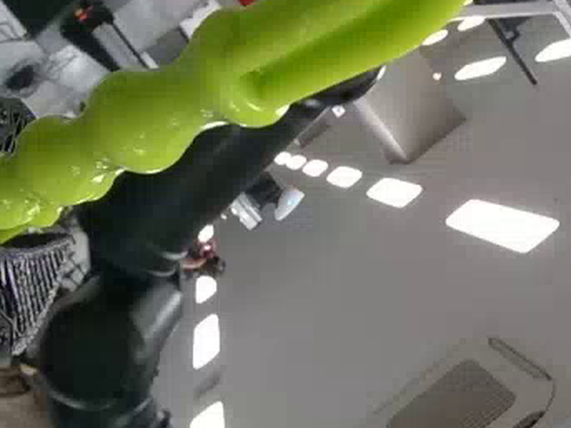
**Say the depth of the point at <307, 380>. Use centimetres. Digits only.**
396.8

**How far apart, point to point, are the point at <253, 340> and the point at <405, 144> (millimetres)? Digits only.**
2376

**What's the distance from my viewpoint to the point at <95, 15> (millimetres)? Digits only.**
2918

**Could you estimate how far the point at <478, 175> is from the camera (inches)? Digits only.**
184.1

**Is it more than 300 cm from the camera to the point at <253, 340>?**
yes

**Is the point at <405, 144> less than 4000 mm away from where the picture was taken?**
no

